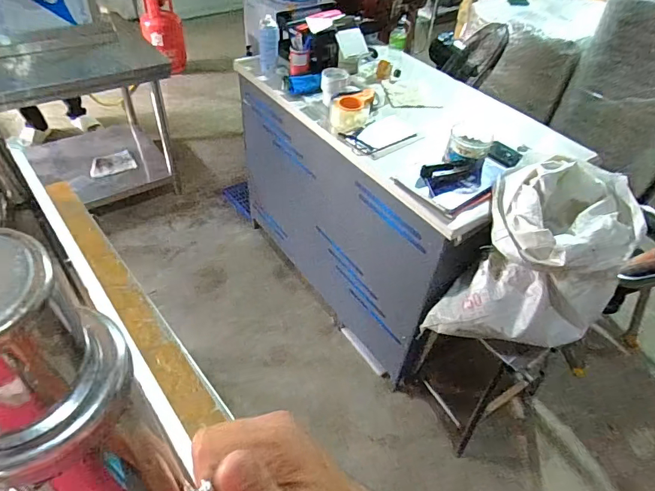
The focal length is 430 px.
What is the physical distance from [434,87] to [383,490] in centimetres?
141.5

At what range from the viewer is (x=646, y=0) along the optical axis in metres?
1.926

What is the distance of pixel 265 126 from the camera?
5.362 ft

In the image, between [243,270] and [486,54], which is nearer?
[486,54]

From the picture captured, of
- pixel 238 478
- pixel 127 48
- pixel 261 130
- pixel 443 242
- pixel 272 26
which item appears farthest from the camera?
pixel 127 48

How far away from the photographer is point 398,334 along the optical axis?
1.456 m

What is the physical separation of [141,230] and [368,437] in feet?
4.918

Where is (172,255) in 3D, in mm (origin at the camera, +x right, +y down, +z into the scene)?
(-770, 49, 2122)

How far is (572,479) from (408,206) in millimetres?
1134

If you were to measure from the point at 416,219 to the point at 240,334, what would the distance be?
981 millimetres

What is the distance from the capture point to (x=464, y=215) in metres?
1.080

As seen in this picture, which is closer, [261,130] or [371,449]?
[371,449]

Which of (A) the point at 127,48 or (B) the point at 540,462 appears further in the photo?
(A) the point at 127,48

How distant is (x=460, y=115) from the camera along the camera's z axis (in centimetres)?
148.8

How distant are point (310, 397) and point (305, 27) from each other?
136.6 centimetres

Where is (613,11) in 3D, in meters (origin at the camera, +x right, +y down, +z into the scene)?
(1.354, -1.110, 2.020)

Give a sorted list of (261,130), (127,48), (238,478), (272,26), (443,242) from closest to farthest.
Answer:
(238,478)
(443,242)
(272,26)
(261,130)
(127,48)

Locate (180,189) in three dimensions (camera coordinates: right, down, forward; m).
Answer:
(-0.838, -0.320, 2.441)

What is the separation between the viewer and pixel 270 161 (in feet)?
5.689

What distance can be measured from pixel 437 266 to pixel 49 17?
6.245 ft

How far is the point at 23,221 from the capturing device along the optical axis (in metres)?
1.036

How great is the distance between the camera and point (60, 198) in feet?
3.735

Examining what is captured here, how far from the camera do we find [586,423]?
158.2 cm
